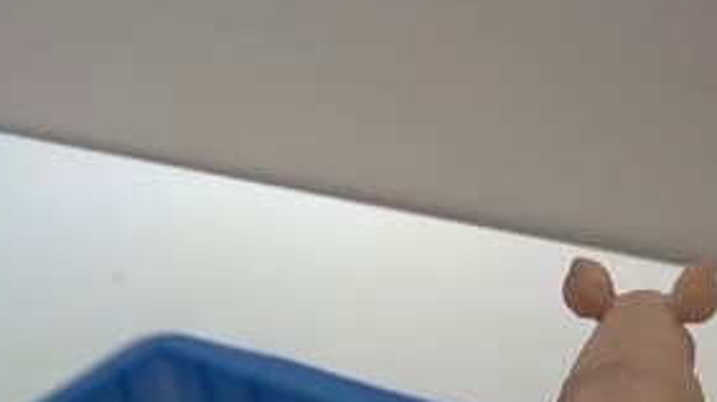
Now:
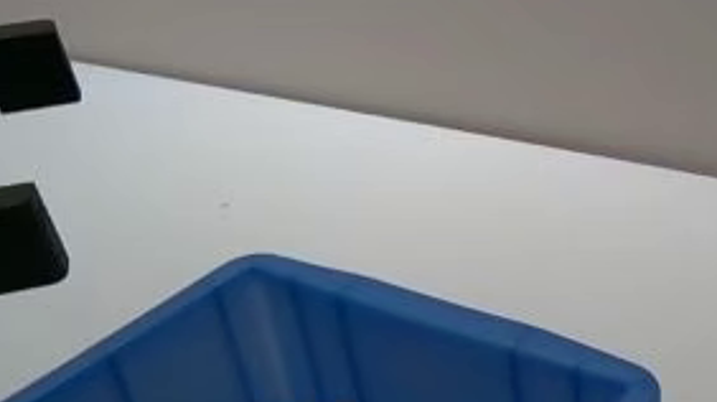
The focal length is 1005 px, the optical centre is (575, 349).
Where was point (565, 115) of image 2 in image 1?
[468, 194]
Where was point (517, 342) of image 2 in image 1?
out of view
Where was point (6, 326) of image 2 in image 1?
out of view
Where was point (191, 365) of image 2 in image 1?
out of view
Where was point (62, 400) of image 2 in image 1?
out of view
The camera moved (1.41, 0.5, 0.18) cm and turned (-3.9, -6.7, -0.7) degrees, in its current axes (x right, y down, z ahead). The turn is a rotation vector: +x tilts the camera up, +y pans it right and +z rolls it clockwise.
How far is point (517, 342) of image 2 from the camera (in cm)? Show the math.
In image 1: out of view, so can't triangulate
Depth by eye ≈ 32.2 cm
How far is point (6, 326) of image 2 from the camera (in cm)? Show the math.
In image 1: out of view, so can't triangulate
Depth by eye ≈ 47.9 cm
